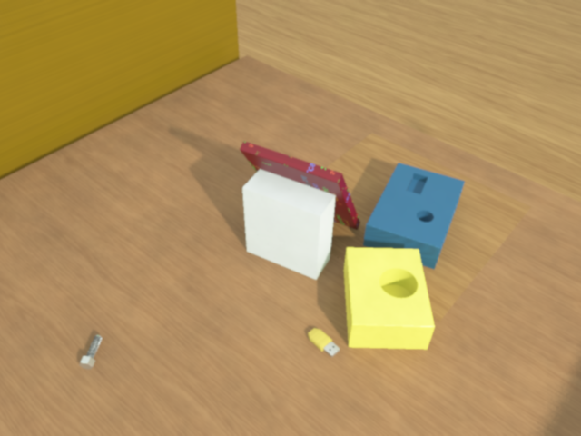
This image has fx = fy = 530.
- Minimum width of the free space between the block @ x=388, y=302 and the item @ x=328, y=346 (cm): 1.1
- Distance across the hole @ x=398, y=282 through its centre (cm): 4.0
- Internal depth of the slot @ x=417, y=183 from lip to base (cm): 0.9
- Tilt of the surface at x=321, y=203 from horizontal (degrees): 1
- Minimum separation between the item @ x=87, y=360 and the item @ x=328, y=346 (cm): 21.3
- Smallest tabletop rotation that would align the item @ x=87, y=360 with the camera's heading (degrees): 6
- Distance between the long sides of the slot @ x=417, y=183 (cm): 1.9
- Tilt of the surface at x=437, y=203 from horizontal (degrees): 0
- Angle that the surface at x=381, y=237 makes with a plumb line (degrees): 0
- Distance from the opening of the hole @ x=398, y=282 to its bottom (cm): 2.8
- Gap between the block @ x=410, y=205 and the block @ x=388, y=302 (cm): 1.5
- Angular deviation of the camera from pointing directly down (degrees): 46
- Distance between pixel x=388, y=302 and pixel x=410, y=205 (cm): 15.6
